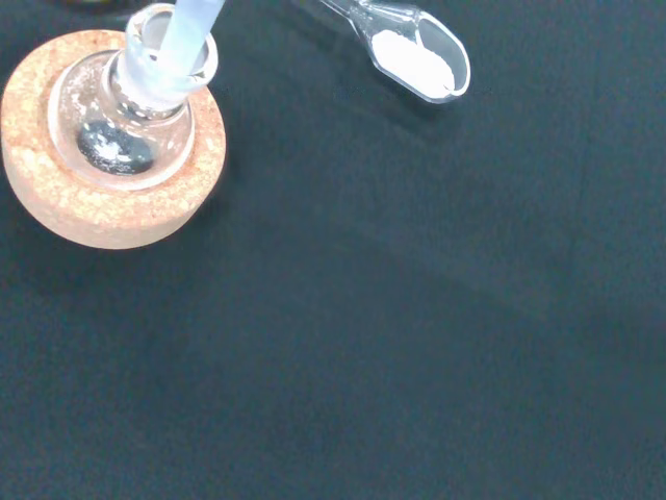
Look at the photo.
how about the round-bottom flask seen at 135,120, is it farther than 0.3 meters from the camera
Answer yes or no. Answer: No.
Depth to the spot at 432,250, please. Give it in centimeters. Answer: 31.9 centimeters.
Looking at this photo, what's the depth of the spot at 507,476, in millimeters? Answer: 306 millimeters.
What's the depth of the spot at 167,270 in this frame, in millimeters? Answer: 259 millimeters.
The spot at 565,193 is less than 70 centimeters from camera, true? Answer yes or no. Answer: Yes.
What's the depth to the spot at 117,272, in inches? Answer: 9.9 inches.
